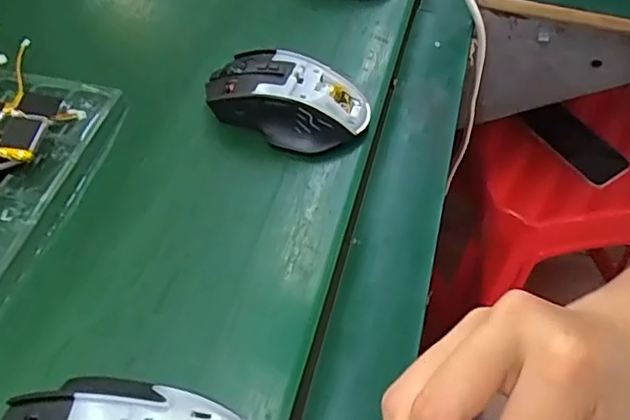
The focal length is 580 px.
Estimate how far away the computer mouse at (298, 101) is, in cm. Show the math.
Edges: (219, 69), (361, 135)
Actual span ≈ 11.1 cm
Span in pixels = √((361 − 219)² + (135 − 69)²) = 157 px
Distance from the camera = focal length × actual span ÷ span in pixels = 580 × 11.1 ÷ 157 = 41.0 cm
